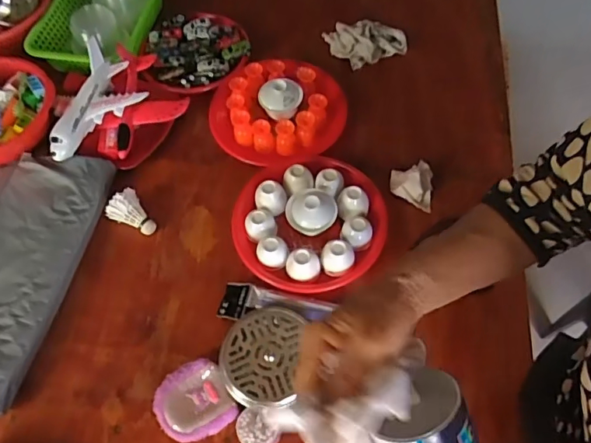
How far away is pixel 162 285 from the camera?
82.4cm

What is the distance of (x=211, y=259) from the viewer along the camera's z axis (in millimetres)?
853

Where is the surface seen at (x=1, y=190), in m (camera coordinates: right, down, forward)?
(-0.524, -0.056, 0.916)

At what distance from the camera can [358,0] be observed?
1168mm

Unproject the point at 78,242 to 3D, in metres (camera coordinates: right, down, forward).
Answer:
(-0.349, 0.033, 0.823)

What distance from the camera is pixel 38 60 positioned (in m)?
1.01

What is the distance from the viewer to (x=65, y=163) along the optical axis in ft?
2.97

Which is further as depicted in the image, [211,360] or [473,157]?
[473,157]

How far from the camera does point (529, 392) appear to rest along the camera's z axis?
22.88 inches

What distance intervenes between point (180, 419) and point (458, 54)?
889 mm

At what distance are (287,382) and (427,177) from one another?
41.4 cm

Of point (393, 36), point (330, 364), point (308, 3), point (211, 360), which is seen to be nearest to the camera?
point (330, 364)

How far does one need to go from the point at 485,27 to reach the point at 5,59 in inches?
37.94

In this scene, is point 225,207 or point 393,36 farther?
point 393,36

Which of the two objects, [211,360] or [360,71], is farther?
[360,71]

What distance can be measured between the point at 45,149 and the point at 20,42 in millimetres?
222

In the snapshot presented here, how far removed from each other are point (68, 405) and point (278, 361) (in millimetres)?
317

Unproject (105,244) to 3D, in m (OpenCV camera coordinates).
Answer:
(-0.323, 0.039, 0.866)

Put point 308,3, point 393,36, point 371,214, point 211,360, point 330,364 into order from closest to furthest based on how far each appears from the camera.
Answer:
point 330,364, point 211,360, point 371,214, point 393,36, point 308,3

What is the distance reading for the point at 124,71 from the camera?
36.90 inches

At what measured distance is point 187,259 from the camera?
85.1 cm

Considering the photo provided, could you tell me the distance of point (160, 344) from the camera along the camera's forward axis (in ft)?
2.56

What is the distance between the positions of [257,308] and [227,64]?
50.5 cm
